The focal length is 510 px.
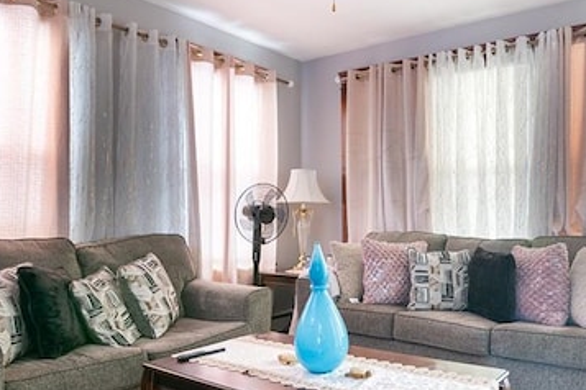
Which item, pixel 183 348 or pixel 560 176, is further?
pixel 560 176

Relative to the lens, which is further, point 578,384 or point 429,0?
point 429,0

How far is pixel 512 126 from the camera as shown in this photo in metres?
3.50

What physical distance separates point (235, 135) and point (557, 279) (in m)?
2.61

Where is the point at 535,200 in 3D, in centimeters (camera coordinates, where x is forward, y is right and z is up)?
(330, 166, -4)

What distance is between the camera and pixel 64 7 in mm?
3277

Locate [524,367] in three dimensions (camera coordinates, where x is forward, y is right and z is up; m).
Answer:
(2.48, 1.22, -0.91)

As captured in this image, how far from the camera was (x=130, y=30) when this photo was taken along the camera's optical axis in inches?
140

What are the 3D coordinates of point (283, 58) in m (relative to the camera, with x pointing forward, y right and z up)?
(4.82, -0.06, 1.22)

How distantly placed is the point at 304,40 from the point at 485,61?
1513 mm

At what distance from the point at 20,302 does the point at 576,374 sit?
262cm

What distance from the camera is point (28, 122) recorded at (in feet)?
10.1

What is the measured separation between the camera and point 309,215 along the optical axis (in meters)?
4.52

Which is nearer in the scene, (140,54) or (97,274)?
(97,274)

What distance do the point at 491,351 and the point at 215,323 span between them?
5.10 ft

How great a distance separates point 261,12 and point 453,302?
2449 millimetres

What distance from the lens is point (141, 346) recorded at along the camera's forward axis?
2508mm

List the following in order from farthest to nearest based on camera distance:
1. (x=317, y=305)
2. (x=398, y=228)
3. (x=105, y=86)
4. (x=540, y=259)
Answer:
(x=398, y=228)
(x=105, y=86)
(x=540, y=259)
(x=317, y=305)

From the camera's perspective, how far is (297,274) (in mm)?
4023

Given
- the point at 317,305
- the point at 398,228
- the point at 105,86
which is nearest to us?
the point at 317,305

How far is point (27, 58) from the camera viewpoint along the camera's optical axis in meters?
3.10

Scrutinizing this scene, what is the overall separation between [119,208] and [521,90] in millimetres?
2802

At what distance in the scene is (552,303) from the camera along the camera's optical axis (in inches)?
103
